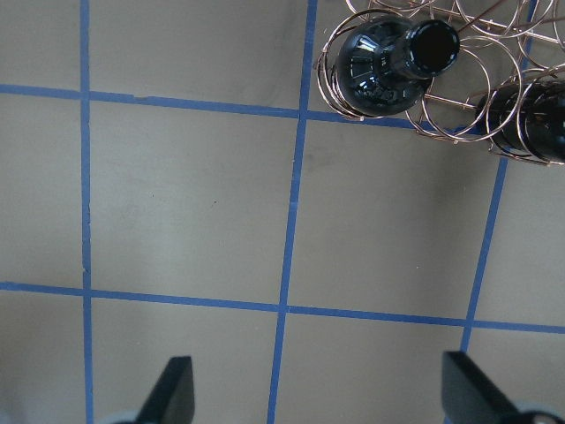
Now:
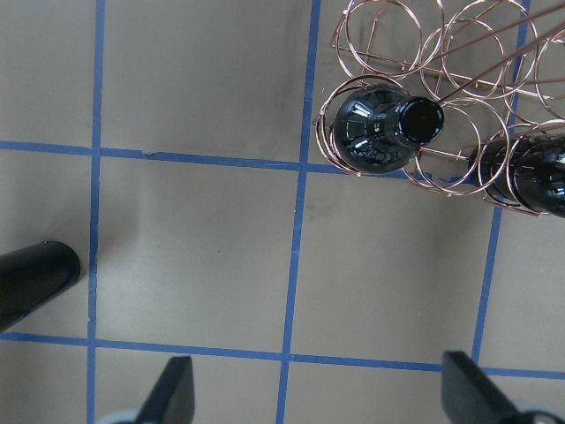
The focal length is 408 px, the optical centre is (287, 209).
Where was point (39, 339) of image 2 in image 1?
[33, 289]
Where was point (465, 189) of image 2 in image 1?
[472, 137]
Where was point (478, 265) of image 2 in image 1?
[480, 219]
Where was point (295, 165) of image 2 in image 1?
[294, 112]
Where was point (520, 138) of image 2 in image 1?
[533, 81]
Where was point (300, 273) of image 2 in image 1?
[298, 225]
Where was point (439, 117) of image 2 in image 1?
[454, 41]
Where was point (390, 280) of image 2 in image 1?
[390, 233]
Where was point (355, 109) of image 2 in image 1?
[360, 43]
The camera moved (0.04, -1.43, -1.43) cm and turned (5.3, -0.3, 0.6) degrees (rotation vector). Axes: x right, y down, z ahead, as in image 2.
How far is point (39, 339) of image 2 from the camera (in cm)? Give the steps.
In image 1: (33, 289)
Lens distortion: small
With the camera's turn undone = (33, 289) rotated by (-5.3, 0.3, -0.6) degrees = (31, 331)
Parallax in x = 31 - 39 = -8 px, too small to triangulate
Estimated depth ≈ 51.2 cm
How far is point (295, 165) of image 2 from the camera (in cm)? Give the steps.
In image 1: (294, 112)
Lens distortion: small
With the camera's turn undone = (294, 112) rotated by (-5.3, 0.3, -0.6) degrees = (295, 151)
Parallax in y = 151 - 165 = -14 px
Pixels from centre = 151 - 209 = -58 px
Depth = (focal length · move down - pixels from centre · move ahead) / parallax = (408 · (-1.43) - (-58) · (-1.43)) / (-14) = (-583.44 - 82.94) / (-14) = -666.38 / (-14) = 47.6 cm
